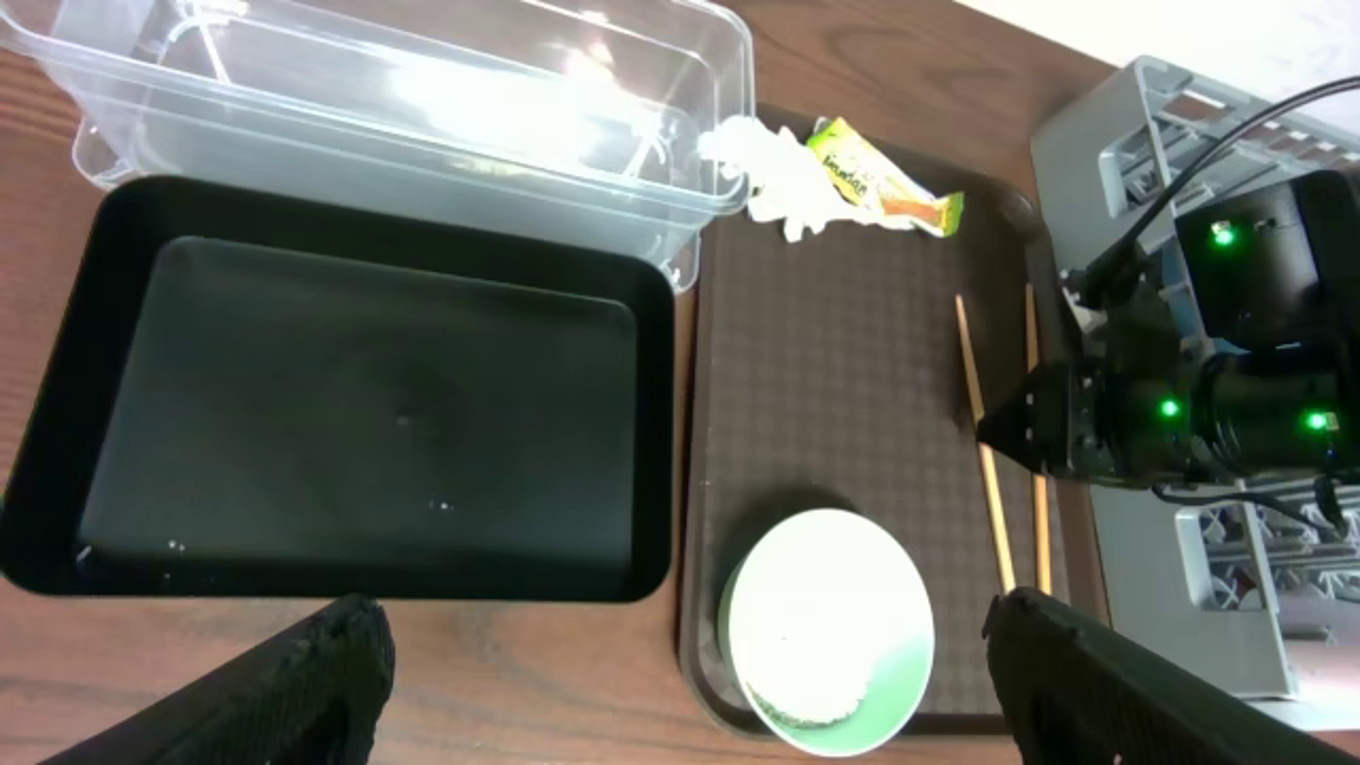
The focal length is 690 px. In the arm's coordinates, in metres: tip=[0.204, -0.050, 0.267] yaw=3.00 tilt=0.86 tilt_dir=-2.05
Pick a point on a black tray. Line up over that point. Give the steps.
Black tray: at (351, 413)
Going straight down, the gripper lands at: (477, 626)
Offset right in the picture ≈ -0.073 m
Offset up in the picture ≈ 0.102 m
Picture right, in the arm's axes = (cos(yaw), sin(yaw)) = (cos(3.00), sin(3.00)) = (-0.990, 0.141)
Picture up, in the arm's axes = (-sin(yaw), cos(yaw)) = (-0.141, -0.990)
Move = offset right × picture right + offset up × picture up = -0.073 × (-0.990, 0.141) + 0.102 × (-0.141, -0.990) = (0.058, -0.111) m
New position = tip + move = (0.204, -0.050) + (0.058, -0.111) = (0.262, -0.161) m
Length of the move = √(0.058² + (-0.111)²) = 0.125 m
Lined up before the move (within 0.02 m)? 0.125 ≥ 0.02, so no
